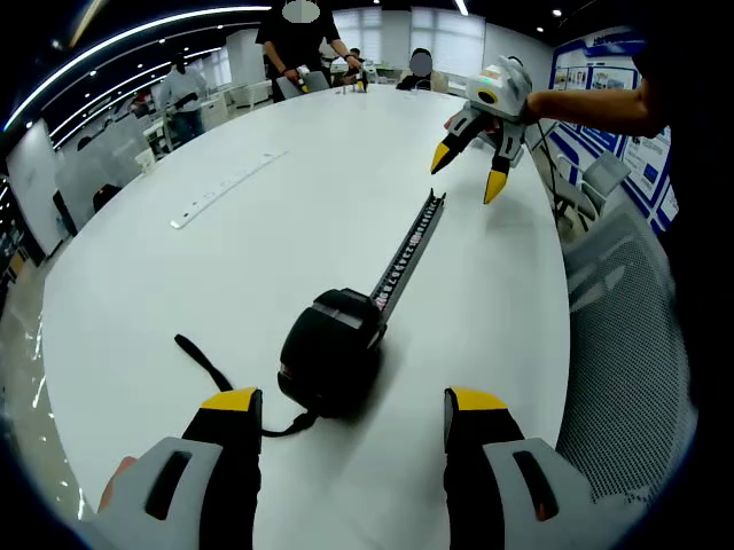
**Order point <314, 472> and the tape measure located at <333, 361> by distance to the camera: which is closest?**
The tape measure located at <333, 361>.

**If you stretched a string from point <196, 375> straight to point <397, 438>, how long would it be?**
19.8 centimetres.

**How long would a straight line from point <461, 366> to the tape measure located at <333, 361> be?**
13.9 centimetres.

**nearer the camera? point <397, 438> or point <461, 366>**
Point <397, 438>.

